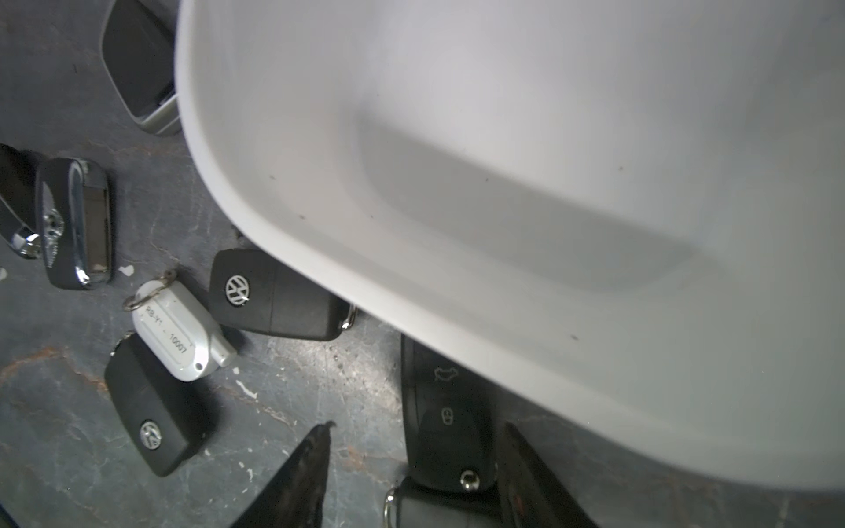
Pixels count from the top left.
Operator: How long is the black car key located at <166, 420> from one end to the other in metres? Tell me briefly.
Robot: About 0.065 metres.
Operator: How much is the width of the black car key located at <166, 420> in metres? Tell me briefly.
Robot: Just about 0.035 metres.
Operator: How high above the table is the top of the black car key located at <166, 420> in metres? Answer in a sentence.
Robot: Its top is 0.017 metres up.
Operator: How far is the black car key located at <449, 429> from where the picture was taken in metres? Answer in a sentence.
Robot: The camera is 0.106 metres from the black car key located at <449, 429>.
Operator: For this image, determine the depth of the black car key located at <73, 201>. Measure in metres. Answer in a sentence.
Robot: The depth is 0.153 metres.
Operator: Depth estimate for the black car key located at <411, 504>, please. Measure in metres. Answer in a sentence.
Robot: That's 0.110 metres.
